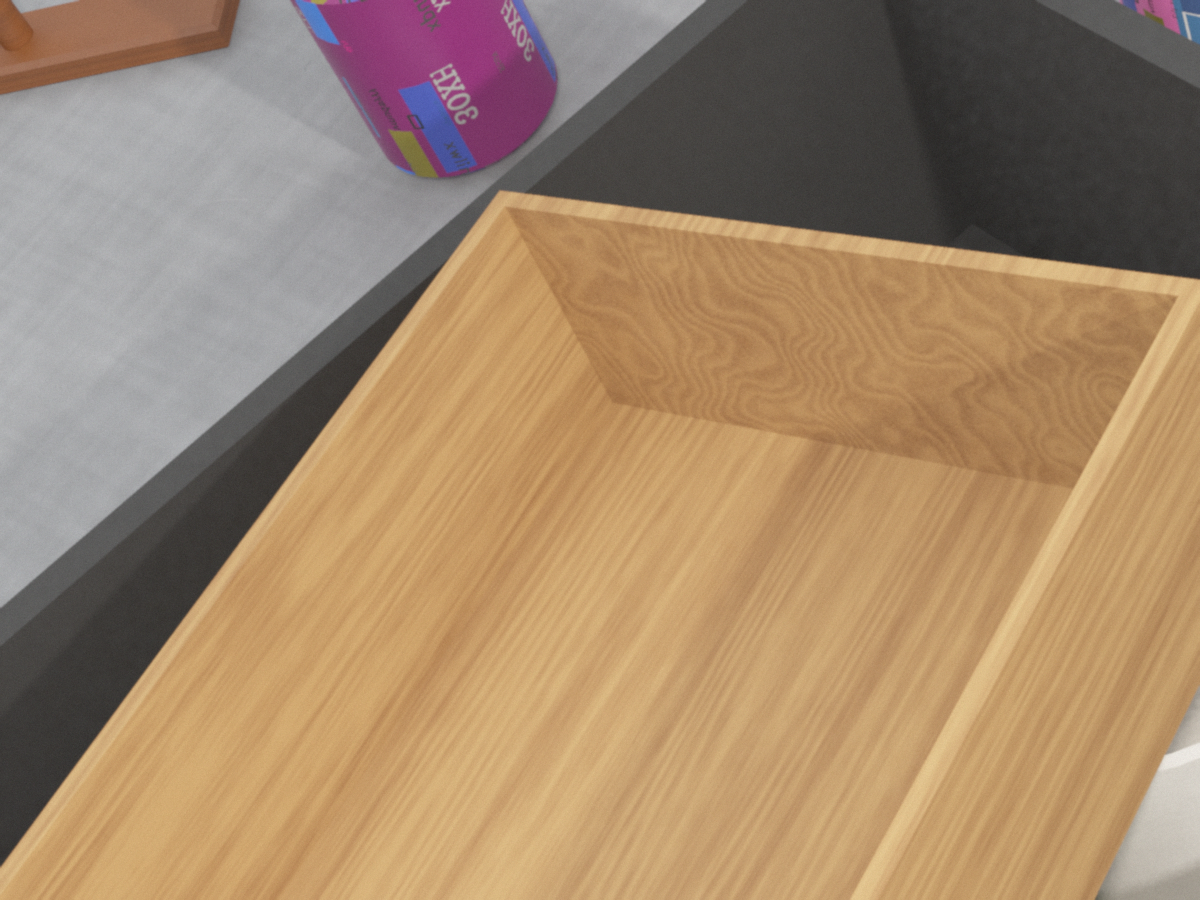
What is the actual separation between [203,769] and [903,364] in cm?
16.3

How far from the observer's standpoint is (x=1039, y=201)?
633 millimetres

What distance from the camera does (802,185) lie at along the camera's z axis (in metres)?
0.631

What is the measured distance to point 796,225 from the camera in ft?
2.092

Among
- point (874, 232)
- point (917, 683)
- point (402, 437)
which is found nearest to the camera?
point (917, 683)

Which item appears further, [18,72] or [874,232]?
[18,72]

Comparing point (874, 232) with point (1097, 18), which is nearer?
point (1097, 18)

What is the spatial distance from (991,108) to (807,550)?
0.142 meters

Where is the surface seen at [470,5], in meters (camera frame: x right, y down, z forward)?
(-0.037, -0.127, 0.720)

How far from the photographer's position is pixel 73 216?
0.821 m

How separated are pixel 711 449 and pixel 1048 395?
0.094 m

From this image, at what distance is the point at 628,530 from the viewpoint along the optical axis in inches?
22.00

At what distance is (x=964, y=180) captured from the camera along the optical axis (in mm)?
663

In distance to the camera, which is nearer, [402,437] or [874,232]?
[402,437]

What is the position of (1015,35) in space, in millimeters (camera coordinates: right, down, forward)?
(95, -95, 575)

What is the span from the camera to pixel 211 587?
0.499 m

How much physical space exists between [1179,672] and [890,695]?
5.9 cm

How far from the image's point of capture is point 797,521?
0.541 metres

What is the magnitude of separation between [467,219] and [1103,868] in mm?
214

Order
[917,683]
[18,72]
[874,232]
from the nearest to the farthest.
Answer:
[917,683] < [874,232] < [18,72]

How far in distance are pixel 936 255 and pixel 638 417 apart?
0.384 feet

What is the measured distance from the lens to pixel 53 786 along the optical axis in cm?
58.0

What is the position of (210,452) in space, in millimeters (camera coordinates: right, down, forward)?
(-87, 1, 562)
